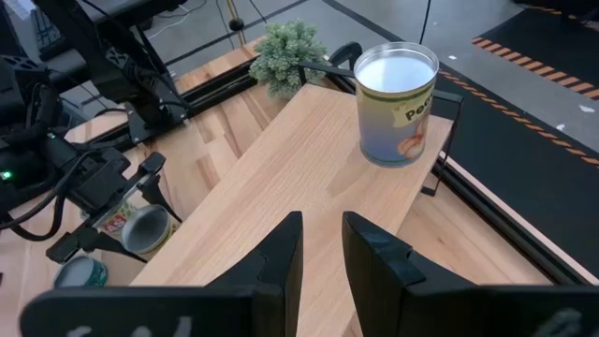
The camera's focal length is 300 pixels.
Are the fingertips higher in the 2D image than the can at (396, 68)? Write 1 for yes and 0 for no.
0
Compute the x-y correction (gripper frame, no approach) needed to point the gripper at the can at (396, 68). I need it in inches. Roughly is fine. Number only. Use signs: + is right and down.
(3, -2)
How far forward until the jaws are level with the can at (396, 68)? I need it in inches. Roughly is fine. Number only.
7
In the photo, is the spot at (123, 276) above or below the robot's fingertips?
below
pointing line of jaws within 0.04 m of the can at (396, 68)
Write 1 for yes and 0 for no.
0
